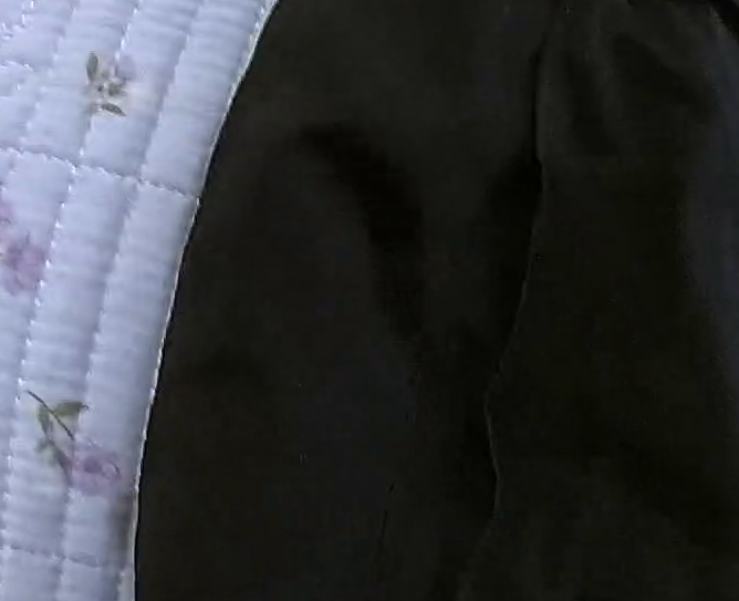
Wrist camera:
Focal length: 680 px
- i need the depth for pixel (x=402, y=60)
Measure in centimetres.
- ~10.7 centimetres
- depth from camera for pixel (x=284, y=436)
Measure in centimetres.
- ~9.4 centimetres
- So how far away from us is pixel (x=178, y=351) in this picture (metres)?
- ~0.097 metres
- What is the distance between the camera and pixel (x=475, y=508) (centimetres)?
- ~10.5 centimetres
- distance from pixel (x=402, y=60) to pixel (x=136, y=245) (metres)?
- ~0.058 metres
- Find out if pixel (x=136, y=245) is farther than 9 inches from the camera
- Nope
